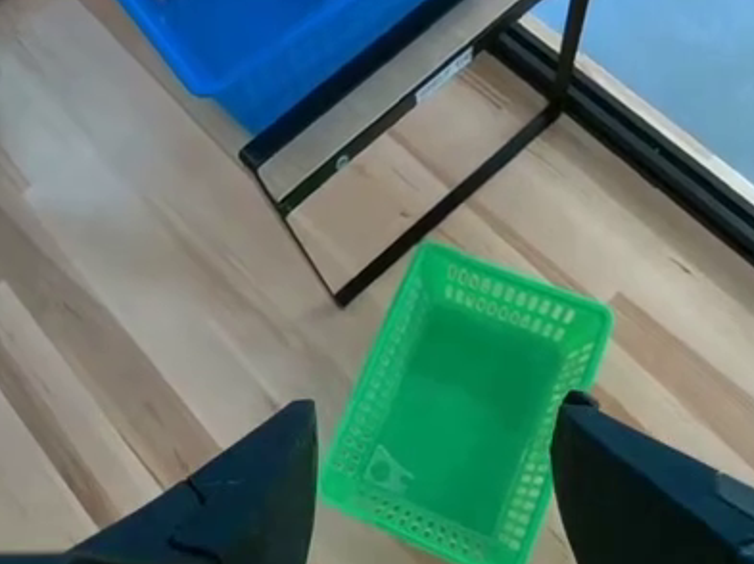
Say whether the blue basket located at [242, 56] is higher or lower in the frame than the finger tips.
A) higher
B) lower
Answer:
A)
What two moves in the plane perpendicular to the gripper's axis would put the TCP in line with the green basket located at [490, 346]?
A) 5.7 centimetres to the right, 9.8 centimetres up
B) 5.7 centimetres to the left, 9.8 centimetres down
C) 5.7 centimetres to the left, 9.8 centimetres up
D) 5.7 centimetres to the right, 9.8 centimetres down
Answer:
D)
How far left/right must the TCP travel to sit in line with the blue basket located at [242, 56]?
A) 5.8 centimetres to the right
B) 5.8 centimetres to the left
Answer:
B)
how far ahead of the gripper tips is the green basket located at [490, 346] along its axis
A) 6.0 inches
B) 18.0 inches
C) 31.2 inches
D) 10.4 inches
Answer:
D)
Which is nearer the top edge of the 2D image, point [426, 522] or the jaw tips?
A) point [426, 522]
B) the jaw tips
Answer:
B)
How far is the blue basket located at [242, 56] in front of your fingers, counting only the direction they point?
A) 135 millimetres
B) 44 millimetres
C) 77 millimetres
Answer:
A)
